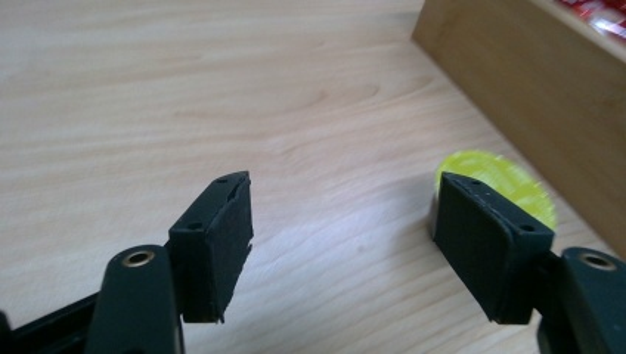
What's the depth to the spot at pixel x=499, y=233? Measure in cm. Estimated at 6.9 cm.
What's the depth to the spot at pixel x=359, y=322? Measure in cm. Estimated at 13.7 cm.
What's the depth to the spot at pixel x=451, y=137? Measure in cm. Estimated at 21.6 cm.
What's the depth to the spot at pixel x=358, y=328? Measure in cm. Estimated at 13.6 cm.
